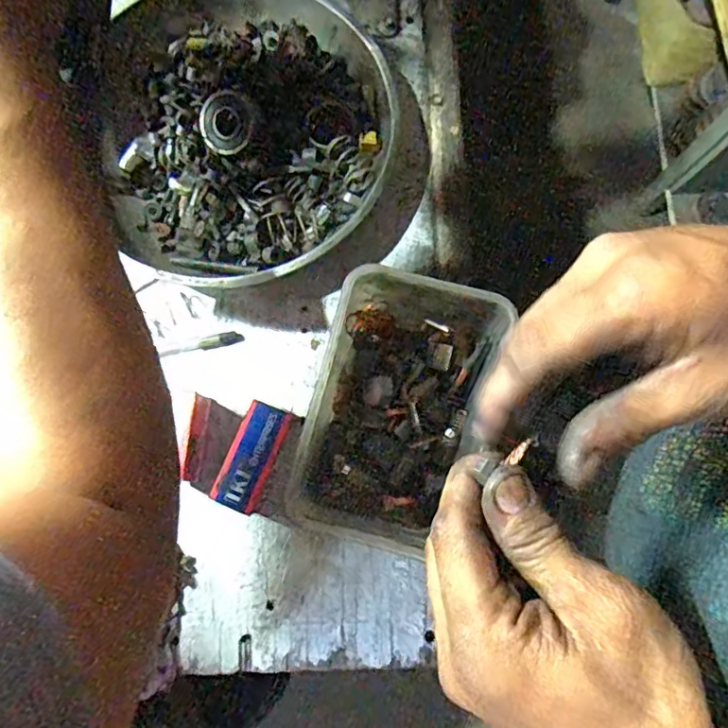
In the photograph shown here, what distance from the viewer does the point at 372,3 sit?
1.621ft

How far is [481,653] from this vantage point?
0.192m

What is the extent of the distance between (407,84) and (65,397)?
0.386m

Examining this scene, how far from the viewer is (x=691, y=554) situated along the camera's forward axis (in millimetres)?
291

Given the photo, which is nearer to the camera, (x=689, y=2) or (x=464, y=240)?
(x=464, y=240)

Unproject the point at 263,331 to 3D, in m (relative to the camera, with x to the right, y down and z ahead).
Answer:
(-0.079, -0.026, 0.440)

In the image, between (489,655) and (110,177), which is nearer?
(489,655)

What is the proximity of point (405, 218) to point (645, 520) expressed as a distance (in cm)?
27.7

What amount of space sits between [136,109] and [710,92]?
124.3 cm

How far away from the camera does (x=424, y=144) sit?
469mm

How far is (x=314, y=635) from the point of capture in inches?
15.83

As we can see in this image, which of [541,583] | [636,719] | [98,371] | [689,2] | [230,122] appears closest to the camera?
[636,719]

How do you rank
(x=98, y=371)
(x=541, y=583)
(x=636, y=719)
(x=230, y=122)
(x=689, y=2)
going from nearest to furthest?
(x=636, y=719), (x=541, y=583), (x=98, y=371), (x=230, y=122), (x=689, y=2)

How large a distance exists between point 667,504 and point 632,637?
0.166 metres

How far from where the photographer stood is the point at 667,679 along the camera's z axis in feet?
0.610

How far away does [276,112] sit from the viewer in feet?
1.393

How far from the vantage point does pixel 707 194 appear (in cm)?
127.0

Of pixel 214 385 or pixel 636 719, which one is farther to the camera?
pixel 214 385

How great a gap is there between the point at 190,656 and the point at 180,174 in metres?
0.360

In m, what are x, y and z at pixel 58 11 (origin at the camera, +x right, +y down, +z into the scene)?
(-0.229, -0.264, 0.421)

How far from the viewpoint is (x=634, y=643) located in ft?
0.611

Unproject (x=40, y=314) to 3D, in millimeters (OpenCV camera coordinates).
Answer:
(-129, -20, 224)

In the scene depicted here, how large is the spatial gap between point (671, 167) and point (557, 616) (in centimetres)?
131.2
